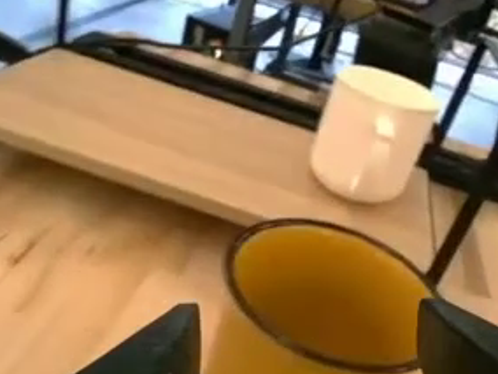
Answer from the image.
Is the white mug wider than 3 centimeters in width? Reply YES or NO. YES
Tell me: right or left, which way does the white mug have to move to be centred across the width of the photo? Left
